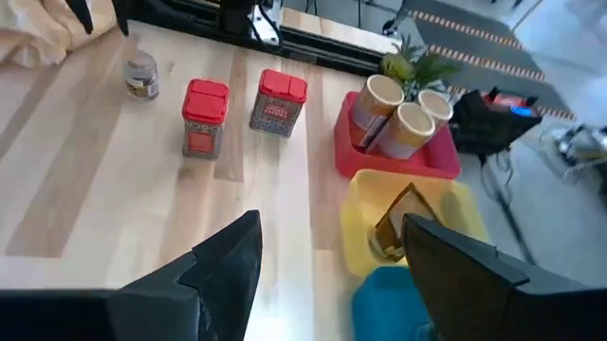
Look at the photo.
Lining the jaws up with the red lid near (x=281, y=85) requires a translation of 4.8 centimetres left and 2.1 centimetres up.
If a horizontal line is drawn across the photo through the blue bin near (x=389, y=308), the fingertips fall above it.
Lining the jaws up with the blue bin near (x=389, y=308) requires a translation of 9.2 centimetres right and 23.7 centimetres down.
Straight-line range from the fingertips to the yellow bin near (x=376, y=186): 34.4 centimetres.
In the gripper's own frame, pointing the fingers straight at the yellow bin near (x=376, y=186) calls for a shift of 8.7 centimetres right and 11.6 centimetres down.
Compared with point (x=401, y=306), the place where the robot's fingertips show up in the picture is higher.
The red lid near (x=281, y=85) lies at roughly 42.8 centimetres from the camera.
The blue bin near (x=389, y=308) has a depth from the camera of 38.5 centimetres.
